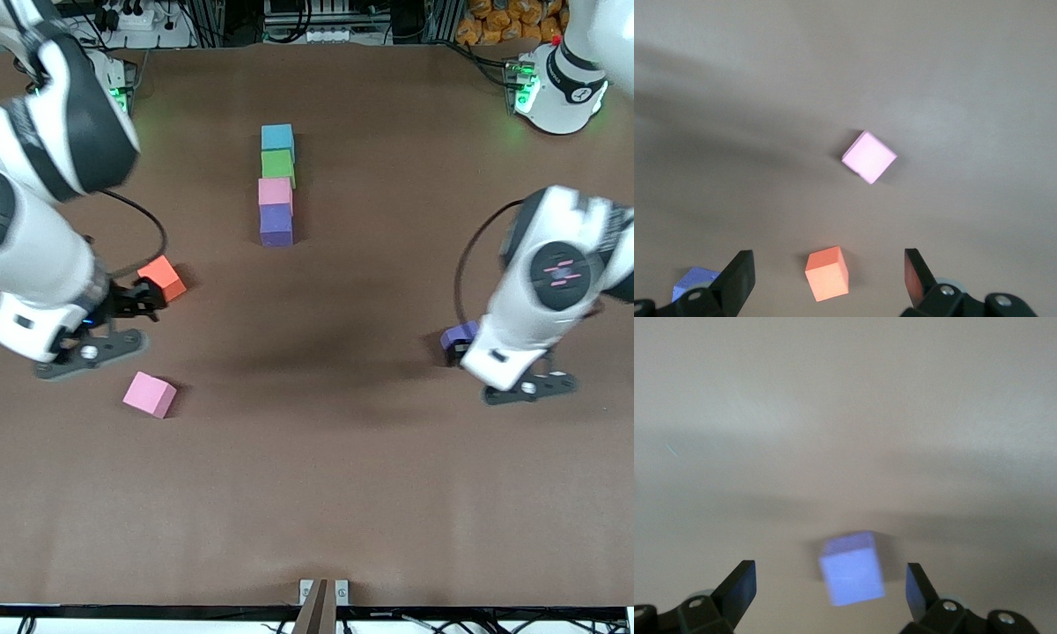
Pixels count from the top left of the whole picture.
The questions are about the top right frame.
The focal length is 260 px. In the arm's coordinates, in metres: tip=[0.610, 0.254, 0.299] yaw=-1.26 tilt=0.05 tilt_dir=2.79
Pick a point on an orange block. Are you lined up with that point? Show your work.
Orange block: at (827, 273)
Where the gripper would land: (844, 166)
Error right in the picture ≈ -0.029 m
Error up in the picture ≈ -0.175 m
Picture right, in the arm's axes = (cos(yaw), sin(yaw)) = (cos(-1.26), sin(-1.26)) = (0.306, -0.952)
Picture up, in the arm's axes = (-sin(yaw), cos(yaw)) = (0.952, 0.306)
Move = error right × picture right + error up × picture up = -0.029 × (0.306, -0.952) + (-0.175) × (0.952, 0.306) = (-0.175, -0.026) m
Target = tip + move = (0.610, 0.254) + (-0.175, -0.026) = (0.435, 0.228) m
Distance to move = √((-0.175)² + (-0.026)²) = 0.177 m
Lined up (within 0.02 m)? 0.177 ≥ 0.02, so no
